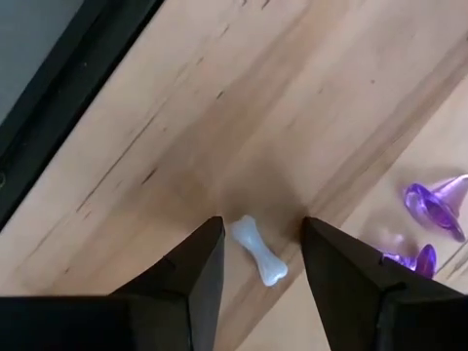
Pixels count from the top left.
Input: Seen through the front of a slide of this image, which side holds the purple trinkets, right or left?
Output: Right
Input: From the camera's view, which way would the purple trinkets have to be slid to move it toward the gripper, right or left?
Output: Left
